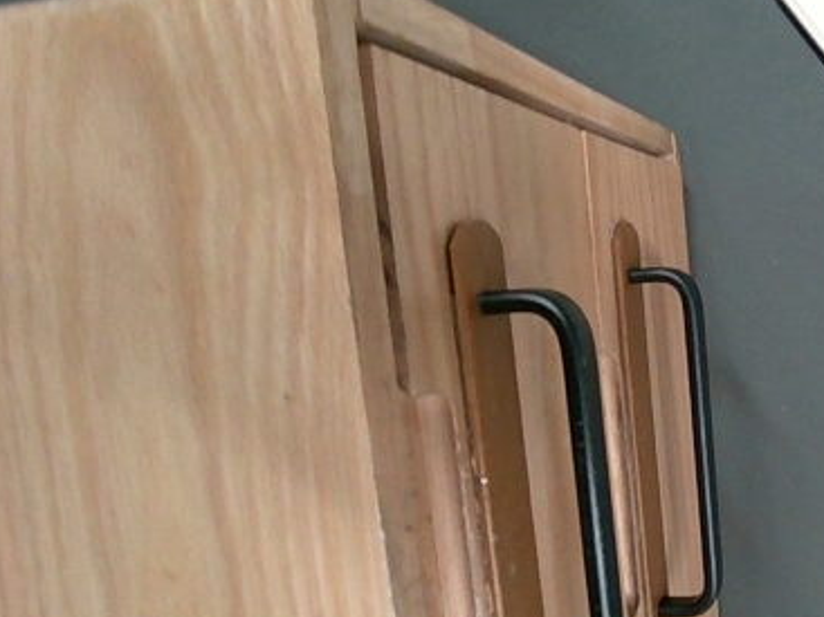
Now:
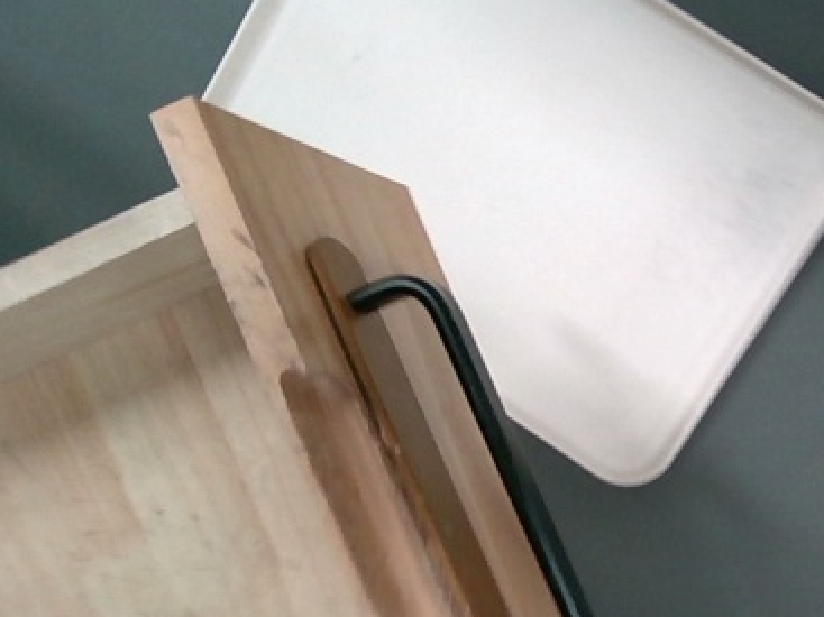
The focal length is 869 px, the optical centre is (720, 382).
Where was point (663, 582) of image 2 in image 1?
out of view
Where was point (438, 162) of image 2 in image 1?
out of view
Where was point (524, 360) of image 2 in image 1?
out of view
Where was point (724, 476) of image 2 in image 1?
out of view
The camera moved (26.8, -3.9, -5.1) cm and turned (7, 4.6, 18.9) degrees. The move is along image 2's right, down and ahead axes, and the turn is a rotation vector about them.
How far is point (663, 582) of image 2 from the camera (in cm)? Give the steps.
Same point in image 1: out of view, so can't triangulate
Depth by eye ~ 56.0 cm
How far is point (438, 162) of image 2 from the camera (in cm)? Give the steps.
Same point in image 1: out of view, so can't triangulate
Depth by eye ~ 54.7 cm
